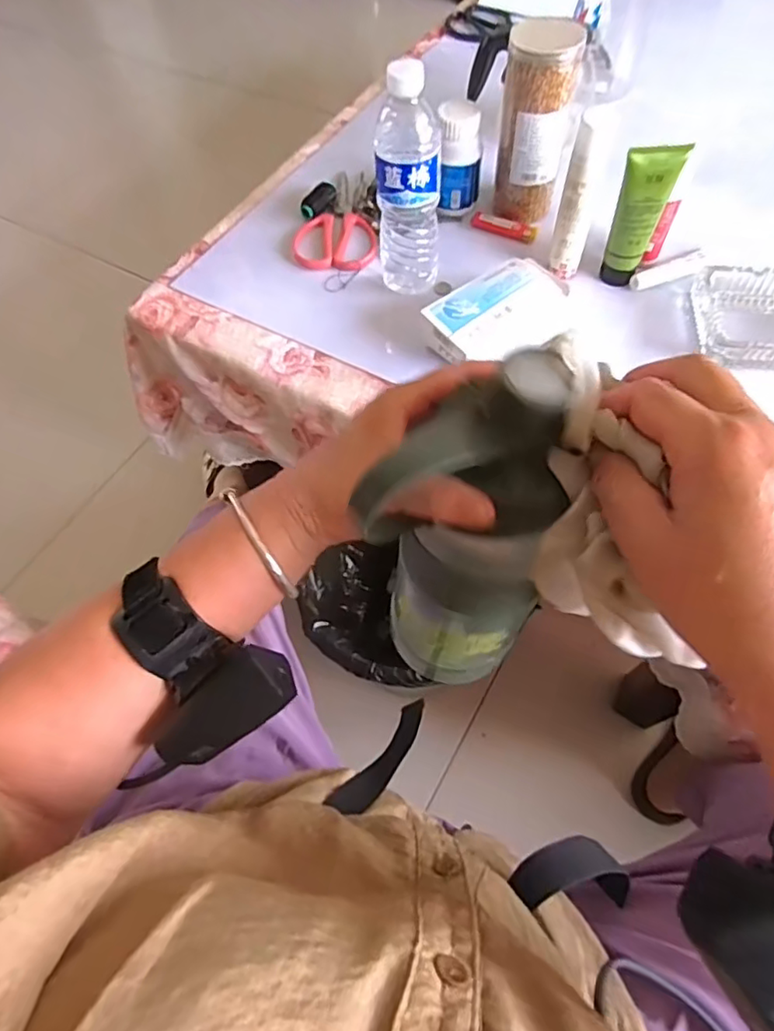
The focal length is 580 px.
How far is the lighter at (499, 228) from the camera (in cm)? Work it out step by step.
Edge pixels: (470, 219), (536, 236)
Physical size ≈ 8.1 cm
Size in pixels = √((536 − 470)² + (236 − 219)²) = 68 px
Distance from the camera = focal length × physical size ÷ size in pixels = 580 × 8.1 ÷ 68 = 69.1 cm
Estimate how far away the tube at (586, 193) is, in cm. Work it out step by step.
Edge pixels: (603, 104), (558, 278)
Physical size ≈ 18.1 cm
Size in pixels = √((603 − 558)² + (278 − 104)²) = 180 px
Distance from the camera = focal length × physical size ÷ size in pixels = 580 × 18.1 ÷ 180 = 58.3 cm
